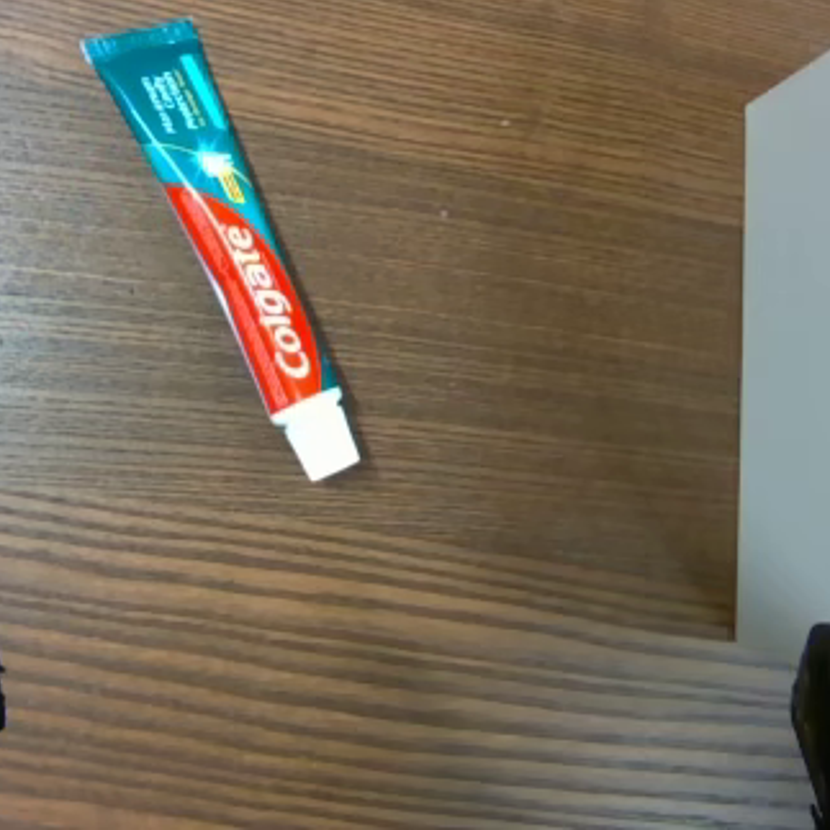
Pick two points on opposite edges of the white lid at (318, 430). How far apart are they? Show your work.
True span ≈ 2.2 cm
Edge pixels: (305, 400), (336, 471)
Apparent span = √((336 - 305)² + (471 - 400)²) = 77 px
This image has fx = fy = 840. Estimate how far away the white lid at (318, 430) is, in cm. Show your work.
Distance from the camera = focal length · true span / apparent span = 840 · 2.2 / 77 = 24.0 cm
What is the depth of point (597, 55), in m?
0.28
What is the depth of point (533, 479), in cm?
26.7
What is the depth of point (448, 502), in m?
0.26
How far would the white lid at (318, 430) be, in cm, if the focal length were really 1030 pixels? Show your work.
Distance from the camera = focal length · true span / apparent span = 1030 · 2.2 / 77 = 29.4 cm
